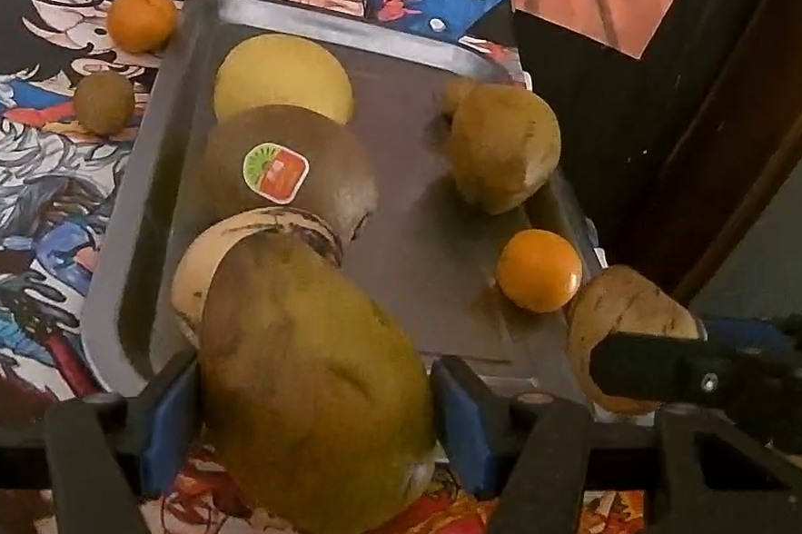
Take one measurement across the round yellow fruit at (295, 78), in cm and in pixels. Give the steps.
Physical size ≈ 5.6 cm
Edge pixels: (216, 75), (348, 80)
Size in pixels = √((348 − 216)² + (80 − 75)²) = 132 px
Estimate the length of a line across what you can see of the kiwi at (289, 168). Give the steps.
Physical size ≈ 6.2 cm
Edge pixels: (204, 152), (376, 185)
Size in pixels = √((376 − 204)² + (185 − 152)²) = 175 px
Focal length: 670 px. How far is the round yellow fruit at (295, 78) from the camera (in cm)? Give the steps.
Depth = focal length × physical size ÷ size in pixels = 670 × 5.6 ÷ 132 = 28.4 cm
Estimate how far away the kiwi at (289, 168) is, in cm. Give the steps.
Depth = focal length × physical size ÷ size in pixels = 670 × 6.2 ÷ 175 = 23.7 cm
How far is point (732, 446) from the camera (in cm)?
7.5
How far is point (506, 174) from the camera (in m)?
0.287
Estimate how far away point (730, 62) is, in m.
0.893
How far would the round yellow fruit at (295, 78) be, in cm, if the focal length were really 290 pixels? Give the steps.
Depth = focal length × physical size ÷ size in pixels = 290 × 5.6 ÷ 132 = 12.3 cm
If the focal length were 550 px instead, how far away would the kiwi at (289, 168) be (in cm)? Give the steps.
Depth = focal length × physical size ÷ size in pixels = 550 × 6.2 ÷ 175 = 19.5 cm
